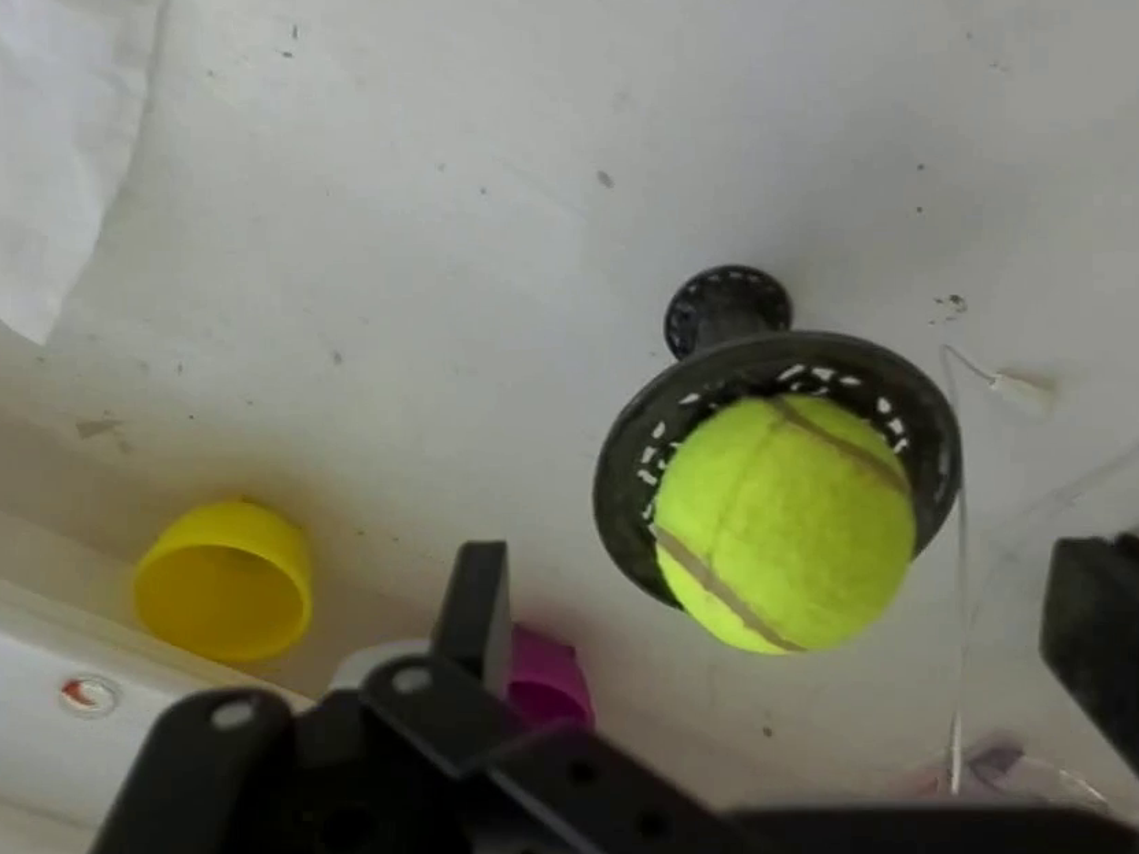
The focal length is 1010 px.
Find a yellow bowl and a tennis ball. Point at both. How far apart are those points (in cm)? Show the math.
Yellow bowl: pixel (225, 572), depth ≈ 36.6 cm
Tennis ball: pixel (786, 521), depth ≈ 21.8 cm
Gap in the image plane ≈ 17.8 cm
Depth gap = 36.6 - 21.8 = 14.8 cm
Distance = sqrt(gap in the image plane^2 + depth gap^2) = sqrt(17.8^2 + 14.8^2) = 23.1 cm
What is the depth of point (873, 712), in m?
0.448
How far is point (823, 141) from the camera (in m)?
0.289
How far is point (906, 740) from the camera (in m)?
0.461
